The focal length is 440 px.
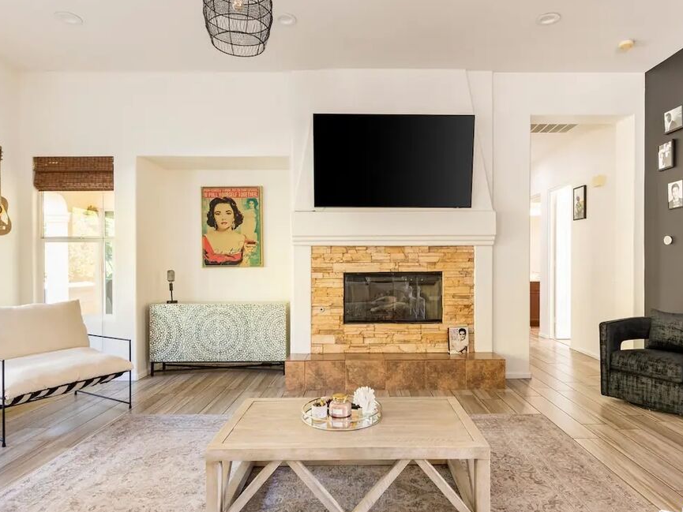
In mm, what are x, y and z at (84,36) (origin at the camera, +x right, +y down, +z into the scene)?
(-2166, -1850, 3836)

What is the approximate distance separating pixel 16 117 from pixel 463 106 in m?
4.42

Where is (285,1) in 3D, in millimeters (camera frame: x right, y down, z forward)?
(-404, -1851, 3271)

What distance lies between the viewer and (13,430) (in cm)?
308

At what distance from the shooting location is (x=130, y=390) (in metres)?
3.59

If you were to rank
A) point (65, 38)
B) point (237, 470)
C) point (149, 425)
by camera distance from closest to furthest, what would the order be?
point (237, 470) → point (149, 425) → point (65, 38)

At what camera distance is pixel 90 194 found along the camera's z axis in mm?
4595

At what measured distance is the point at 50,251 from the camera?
15.1 ft

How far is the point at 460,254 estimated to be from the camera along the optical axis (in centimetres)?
434

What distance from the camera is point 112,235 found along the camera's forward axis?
4571 mm

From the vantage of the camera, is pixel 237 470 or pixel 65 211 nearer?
pixel 237 470

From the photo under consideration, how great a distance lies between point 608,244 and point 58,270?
5973 mm

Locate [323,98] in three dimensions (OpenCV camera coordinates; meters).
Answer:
(-0.17, -1.55, 4.38)

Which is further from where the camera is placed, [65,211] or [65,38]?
[65,211]

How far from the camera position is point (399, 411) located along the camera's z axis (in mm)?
2314

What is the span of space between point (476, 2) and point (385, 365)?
3026 millimetres

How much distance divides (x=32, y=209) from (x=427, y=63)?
4.17 meters

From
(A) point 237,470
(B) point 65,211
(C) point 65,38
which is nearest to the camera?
(A) point 237,470

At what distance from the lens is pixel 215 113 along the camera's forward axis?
4524 millimetres

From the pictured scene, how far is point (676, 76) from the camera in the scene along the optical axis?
3.95 meters

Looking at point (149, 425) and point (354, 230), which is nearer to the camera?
point (149, 425)

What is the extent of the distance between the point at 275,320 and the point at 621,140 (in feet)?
13.5

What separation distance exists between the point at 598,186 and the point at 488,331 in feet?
8.02
